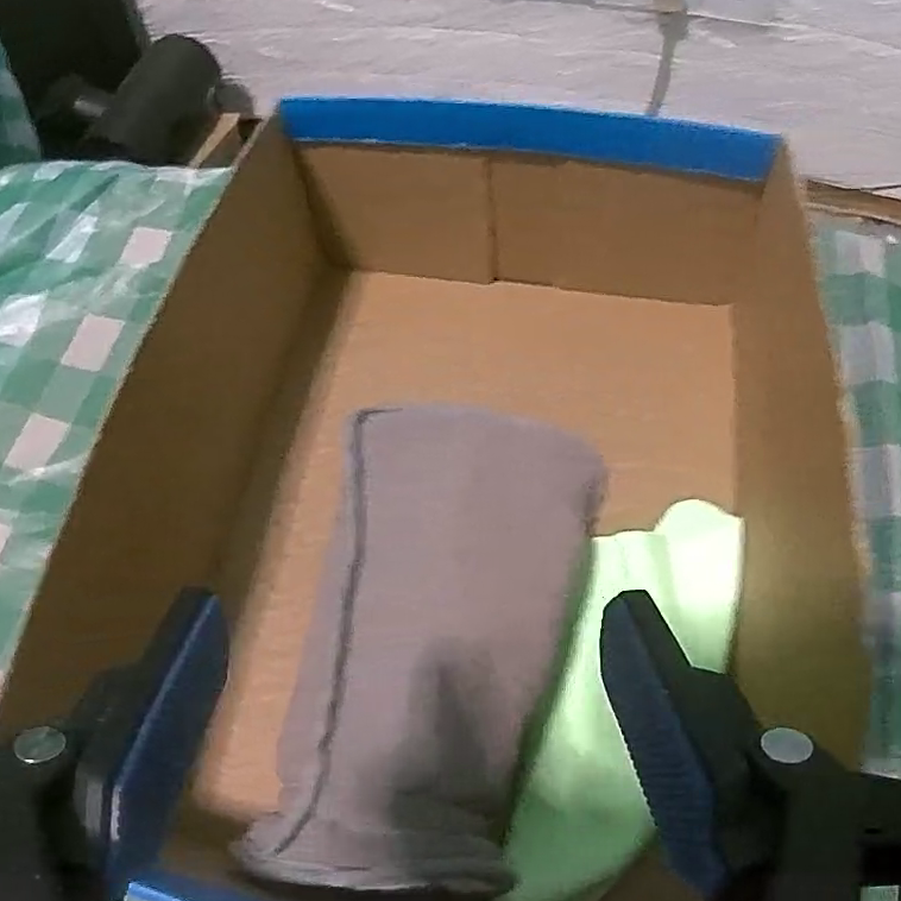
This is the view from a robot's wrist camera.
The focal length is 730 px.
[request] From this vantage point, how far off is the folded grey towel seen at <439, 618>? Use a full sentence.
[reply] The depth of the folded grey towel seen at <439, 618> is 23.6 centimeters.
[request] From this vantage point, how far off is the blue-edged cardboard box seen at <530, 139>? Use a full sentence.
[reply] The depth of the blue-edged cardboard box seen at <530, 139> is 29.3 centimeters.
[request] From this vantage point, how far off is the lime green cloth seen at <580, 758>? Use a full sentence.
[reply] The depth of the lime green cloth seen at <580, 758> is 22.9 centimeters.
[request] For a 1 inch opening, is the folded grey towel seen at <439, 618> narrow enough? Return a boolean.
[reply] False
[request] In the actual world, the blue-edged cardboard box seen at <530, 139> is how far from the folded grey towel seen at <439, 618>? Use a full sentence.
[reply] The real-world distance between the blue-edged cardboard box seen at <530, 139> and the folded grey towel seen at <439, 618> is approximately 19.8 centimeters.
